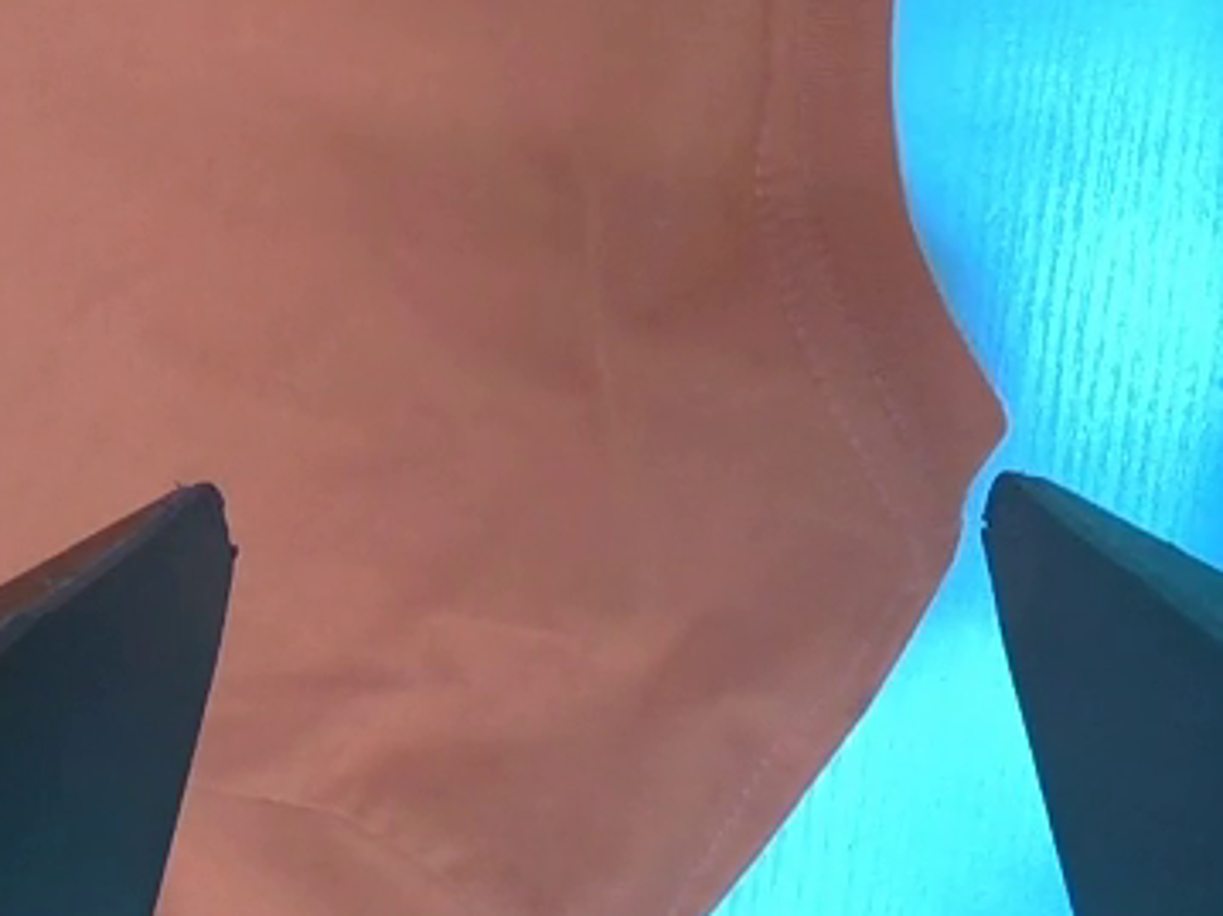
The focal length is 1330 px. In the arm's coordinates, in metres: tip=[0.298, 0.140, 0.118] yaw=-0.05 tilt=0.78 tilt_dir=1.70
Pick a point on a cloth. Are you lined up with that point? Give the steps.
Cloth: at (246, 8)
Where the gripper would land if it went straight down: (710, 386)
Offset right in the image ≈ -0.091 m
Offset up in the image ≈ 0.073 m
Image right, in the arm's axes = (cos(yaw), sin(yaw)) = (cos(-0.05), sin(-0.05)) = (0.999, -0.050)
Image up, in the arm's axes = (-sin(yaw), cos(yaw)) = (0.050, 0.999)
Move = offset right × image right + offset up × image up = -0.091 × (0.999, -0.050) + 0.073 × (0.050, 0.999) = (-0.087, 0.077) m
Goal = tip + move = (0.298, 0.140) + (-0.087, 0.077) = (0.211, 0.217) m
Length of the move = √((-0.087)² + 0.077²) = 0.116 m
Lined up (within 0.02 m)? 0.116 ≥ 0.02, so no
